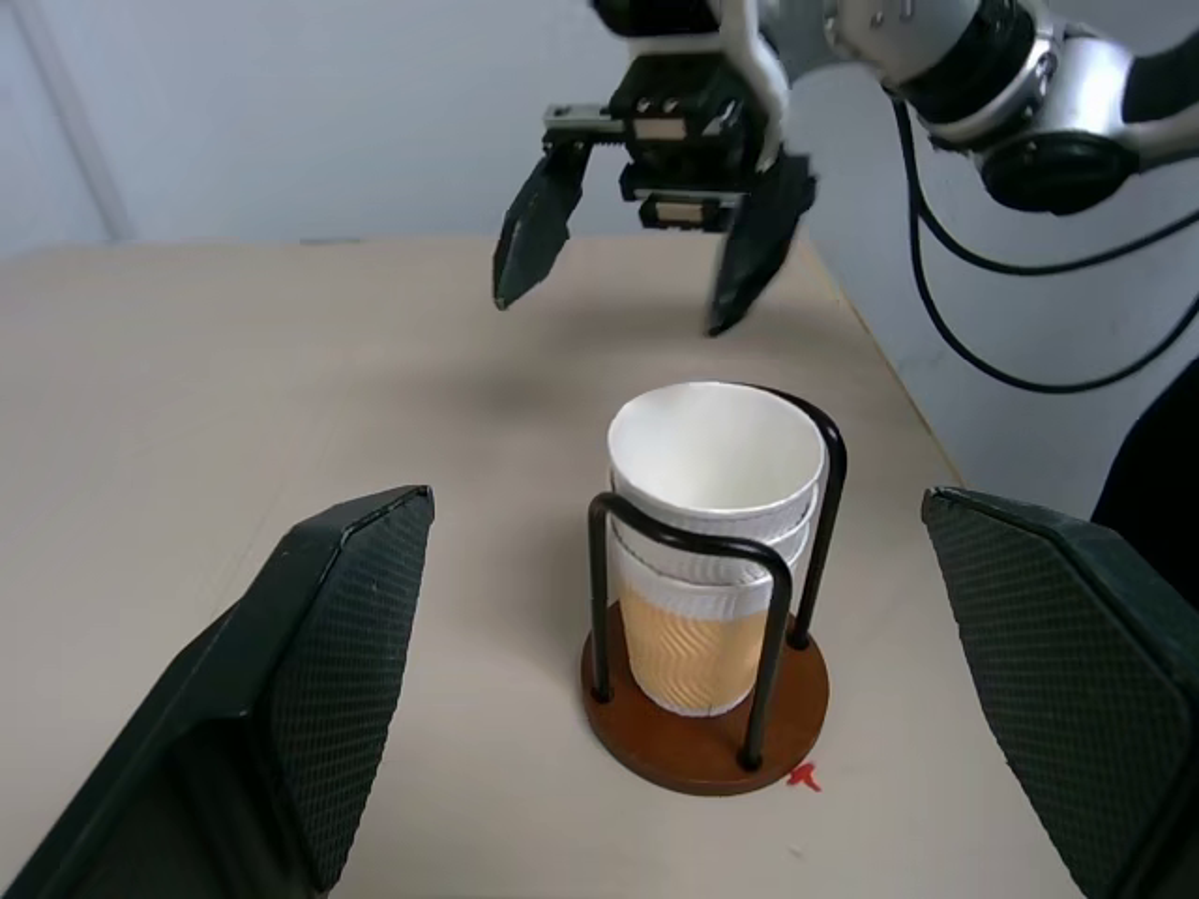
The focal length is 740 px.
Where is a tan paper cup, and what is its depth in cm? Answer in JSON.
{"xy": [714, 457], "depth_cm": 28.4}
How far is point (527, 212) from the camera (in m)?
0.265
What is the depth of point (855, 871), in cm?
26.1
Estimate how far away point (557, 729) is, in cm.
30.6
